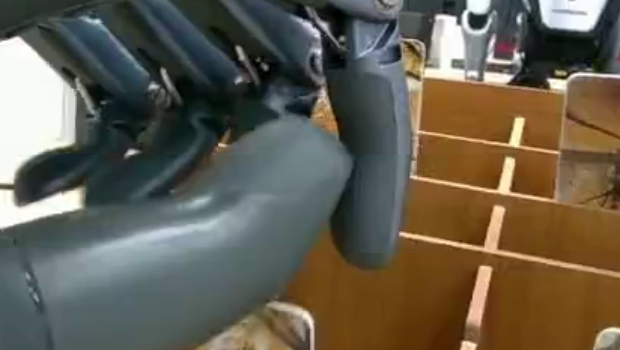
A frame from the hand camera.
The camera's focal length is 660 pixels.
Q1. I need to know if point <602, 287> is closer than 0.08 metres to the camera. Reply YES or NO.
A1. NO

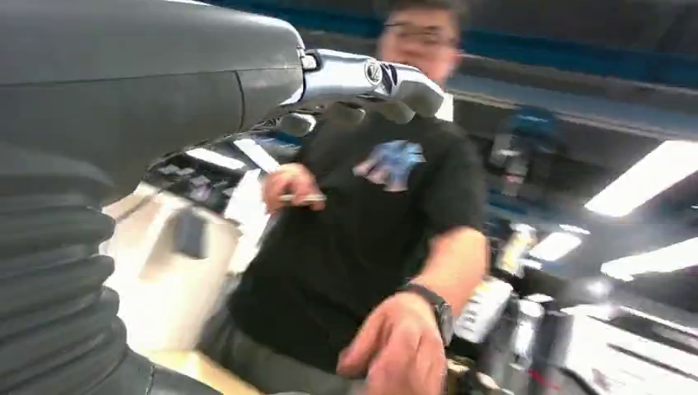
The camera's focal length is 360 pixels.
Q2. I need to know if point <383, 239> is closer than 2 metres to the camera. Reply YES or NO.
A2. YES

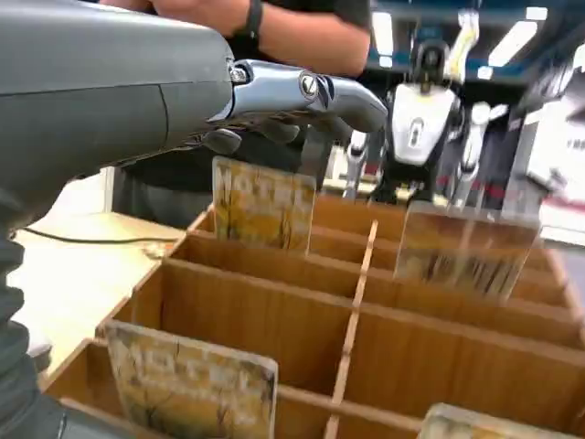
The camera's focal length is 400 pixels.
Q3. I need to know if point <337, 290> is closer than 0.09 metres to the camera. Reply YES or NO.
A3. NO

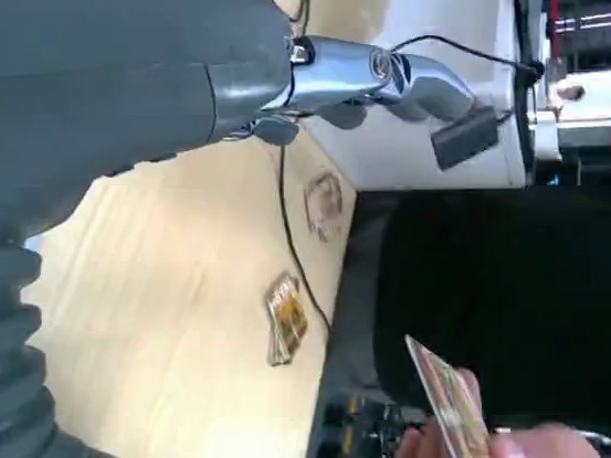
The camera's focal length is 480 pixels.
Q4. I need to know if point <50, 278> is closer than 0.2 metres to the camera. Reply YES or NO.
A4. NO

